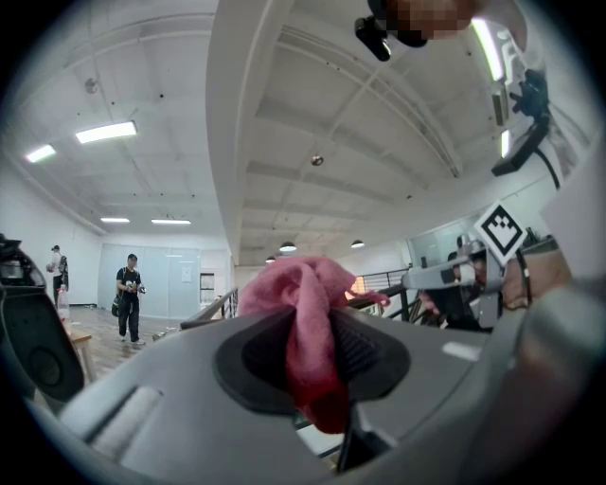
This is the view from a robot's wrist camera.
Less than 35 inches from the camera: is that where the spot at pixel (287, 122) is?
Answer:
no
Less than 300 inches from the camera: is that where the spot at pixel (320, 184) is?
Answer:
yes
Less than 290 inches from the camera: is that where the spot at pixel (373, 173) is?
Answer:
yes
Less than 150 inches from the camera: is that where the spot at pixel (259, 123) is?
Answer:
yes
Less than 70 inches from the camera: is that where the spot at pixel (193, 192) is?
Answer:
no
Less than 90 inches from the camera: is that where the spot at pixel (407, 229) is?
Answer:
no
